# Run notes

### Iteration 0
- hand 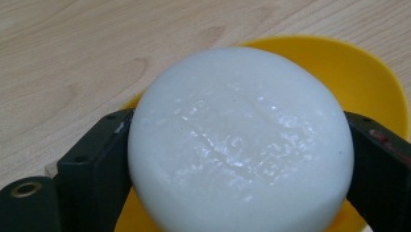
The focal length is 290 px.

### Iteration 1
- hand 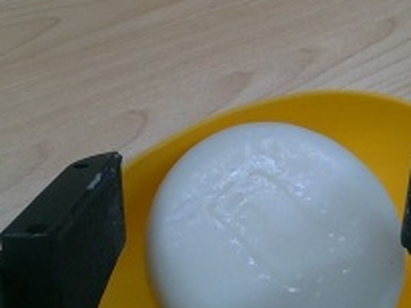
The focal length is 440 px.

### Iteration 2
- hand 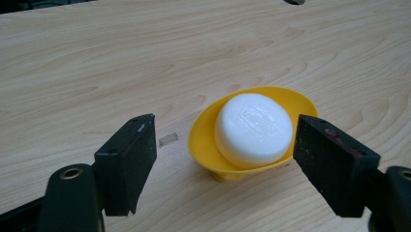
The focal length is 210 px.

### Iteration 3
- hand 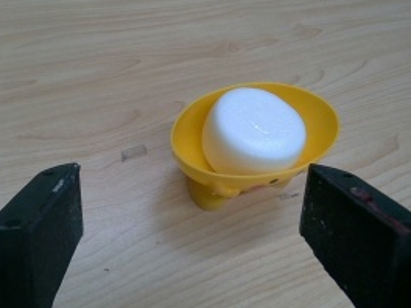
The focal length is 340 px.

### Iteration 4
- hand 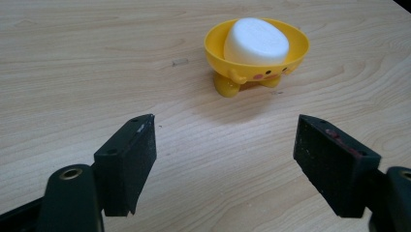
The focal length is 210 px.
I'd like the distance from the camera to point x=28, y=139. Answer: 17.7 centimetres
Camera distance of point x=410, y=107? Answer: 29.6 centimetres
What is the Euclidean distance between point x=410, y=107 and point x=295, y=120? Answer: 19.5 centimetres
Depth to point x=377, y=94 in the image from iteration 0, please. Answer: 11.0 centimetres
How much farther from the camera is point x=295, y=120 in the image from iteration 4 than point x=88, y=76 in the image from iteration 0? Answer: 8.5 centimetres
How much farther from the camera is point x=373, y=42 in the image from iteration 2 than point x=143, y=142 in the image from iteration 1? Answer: 17.3 centimetres
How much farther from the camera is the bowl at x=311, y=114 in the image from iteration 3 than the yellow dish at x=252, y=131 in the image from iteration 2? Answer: 9.4 centimetres
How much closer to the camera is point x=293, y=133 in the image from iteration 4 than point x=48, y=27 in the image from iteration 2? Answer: 6.1 centimetres
